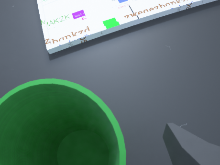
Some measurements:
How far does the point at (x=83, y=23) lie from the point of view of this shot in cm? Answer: 25.1
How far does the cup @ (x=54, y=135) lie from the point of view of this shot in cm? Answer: 18.3
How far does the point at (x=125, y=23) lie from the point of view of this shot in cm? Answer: 23.7
